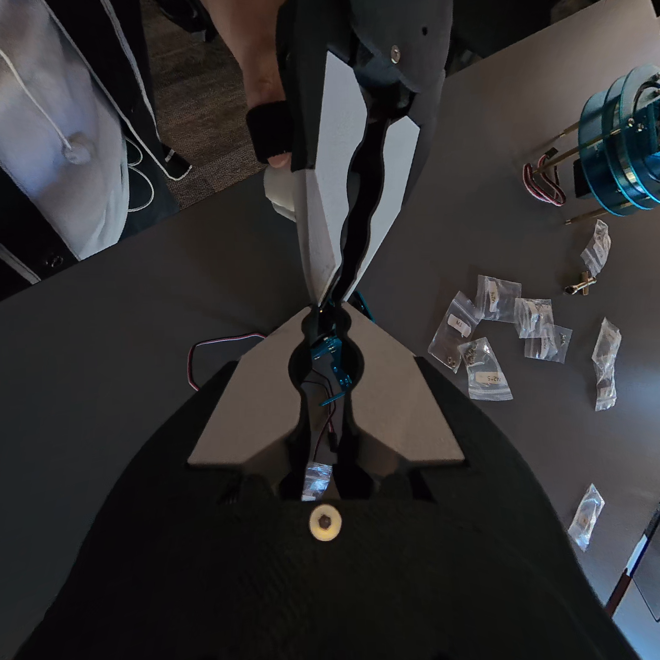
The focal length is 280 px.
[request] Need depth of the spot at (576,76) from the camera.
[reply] 12.9 in
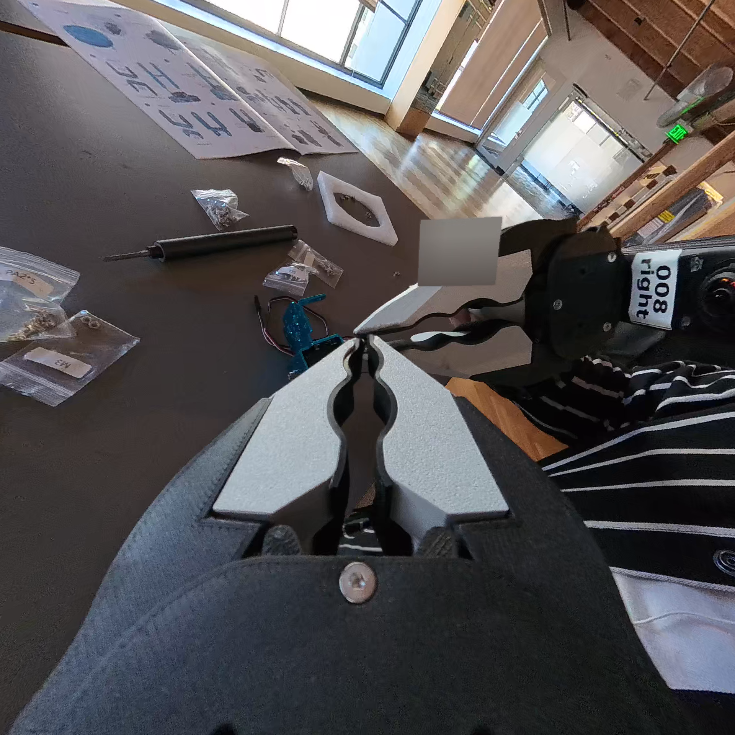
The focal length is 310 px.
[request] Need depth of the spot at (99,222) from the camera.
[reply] 9.8 in
